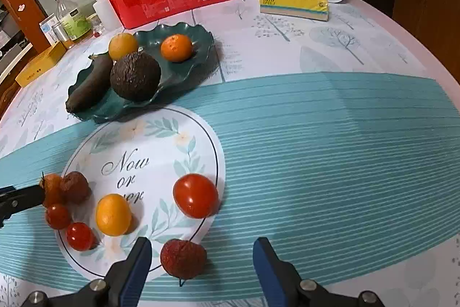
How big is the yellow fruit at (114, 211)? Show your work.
Real size ≈ 3.5 cm
Endpoints: (114, 193), (114, 236)
Apparent size = 236 - 193 = 43 px
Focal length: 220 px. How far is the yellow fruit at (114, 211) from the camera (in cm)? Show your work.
Depth = focal length * real size / apparent size = 220 * 3.5 / 43 = 17.9 cm
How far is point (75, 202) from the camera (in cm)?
20.9
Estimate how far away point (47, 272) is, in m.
0.18
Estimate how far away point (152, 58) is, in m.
0.23
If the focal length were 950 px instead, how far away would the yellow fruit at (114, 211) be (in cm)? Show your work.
Depth = focal length * real size / apparent size = 950 * 3.5 / 43 = 77.3 cm
